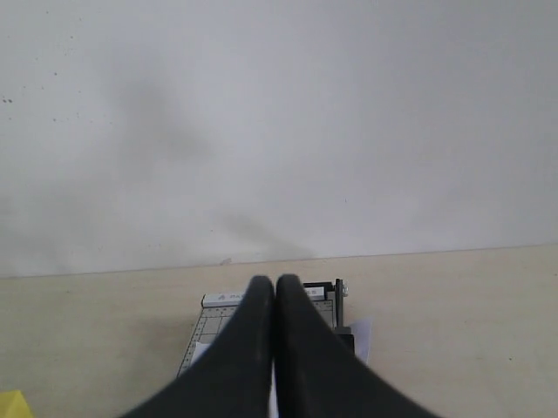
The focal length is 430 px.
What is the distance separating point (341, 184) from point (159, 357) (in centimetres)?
34.6

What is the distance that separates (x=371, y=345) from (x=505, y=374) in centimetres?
14.1

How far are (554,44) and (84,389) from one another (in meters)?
0.709

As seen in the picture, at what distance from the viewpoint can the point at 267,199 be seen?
67.8 centimetres

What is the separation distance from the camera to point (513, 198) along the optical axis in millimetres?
623

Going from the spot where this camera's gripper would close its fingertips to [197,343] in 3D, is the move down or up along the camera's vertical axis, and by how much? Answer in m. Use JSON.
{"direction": "down", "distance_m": 0.153}

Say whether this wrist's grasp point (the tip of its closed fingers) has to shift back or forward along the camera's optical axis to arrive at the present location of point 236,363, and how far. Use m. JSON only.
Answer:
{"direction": "back", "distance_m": 0.046}

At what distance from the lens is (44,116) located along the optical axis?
667 mm

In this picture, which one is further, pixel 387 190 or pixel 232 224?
pixel 232 224

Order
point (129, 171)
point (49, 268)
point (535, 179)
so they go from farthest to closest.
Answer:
point (49, 268), point (129, 171), point (535, 179)

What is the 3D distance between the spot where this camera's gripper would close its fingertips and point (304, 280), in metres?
0.554

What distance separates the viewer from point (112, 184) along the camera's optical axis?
2.307ft

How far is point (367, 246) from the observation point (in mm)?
689

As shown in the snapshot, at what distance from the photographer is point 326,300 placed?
547 millimetres

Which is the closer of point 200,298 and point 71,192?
point 200,298

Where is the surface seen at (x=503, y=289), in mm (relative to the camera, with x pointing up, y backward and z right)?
(-138, -575, 302)

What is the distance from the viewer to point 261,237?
0.709m

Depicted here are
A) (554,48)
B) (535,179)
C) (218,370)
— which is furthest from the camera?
(535,179)

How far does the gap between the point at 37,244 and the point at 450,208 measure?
69.9 centimetres

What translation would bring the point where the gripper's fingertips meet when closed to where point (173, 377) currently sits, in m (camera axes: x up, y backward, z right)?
(-0.196, -0.399, -0.121)

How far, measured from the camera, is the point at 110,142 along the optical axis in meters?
0.672

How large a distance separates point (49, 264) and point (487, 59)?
0.783 m

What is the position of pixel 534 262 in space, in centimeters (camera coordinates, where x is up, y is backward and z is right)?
(-11.0, -61.7, 36.9)

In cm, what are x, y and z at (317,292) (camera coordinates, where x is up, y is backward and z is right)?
(-13.8, -55.5, 5.6)

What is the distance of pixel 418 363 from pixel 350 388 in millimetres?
473

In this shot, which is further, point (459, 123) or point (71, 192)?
point (71, 192)

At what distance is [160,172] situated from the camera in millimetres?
682
